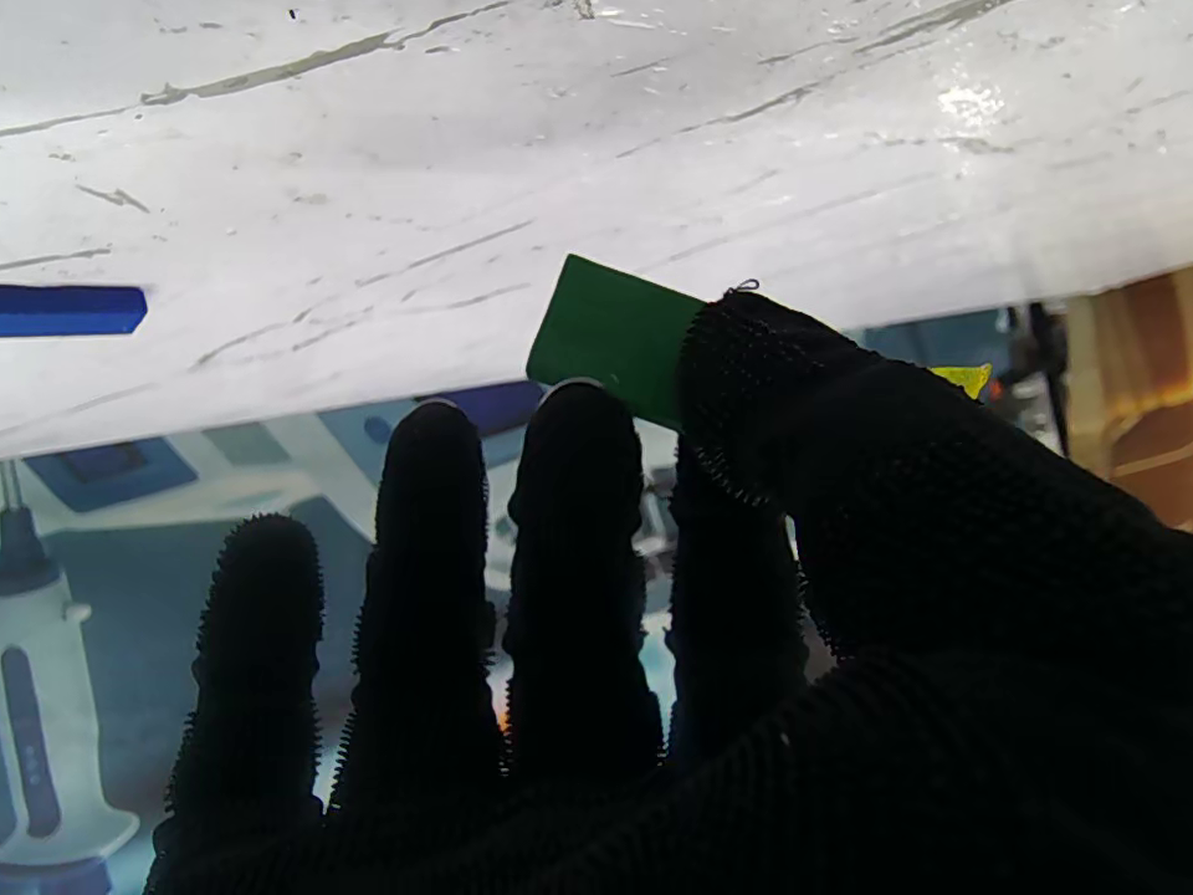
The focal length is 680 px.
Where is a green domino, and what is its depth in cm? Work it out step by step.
Location: (608, 336)
Endpoints: (606, 387), (644, 280)
Apparent span = √((644 − 606)² + (387 − 280)²) = 114 px
Actual span ≈ 1.8 cm
Depth = focal length × actual span ÷ apparent span = 680 × 1.8 ÷ 114 = 10.7 cm
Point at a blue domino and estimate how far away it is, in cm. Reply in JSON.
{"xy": [27, 308], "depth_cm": 14.7}
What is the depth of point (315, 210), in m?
0.142
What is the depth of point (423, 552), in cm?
11.8
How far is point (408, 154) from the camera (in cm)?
12.9
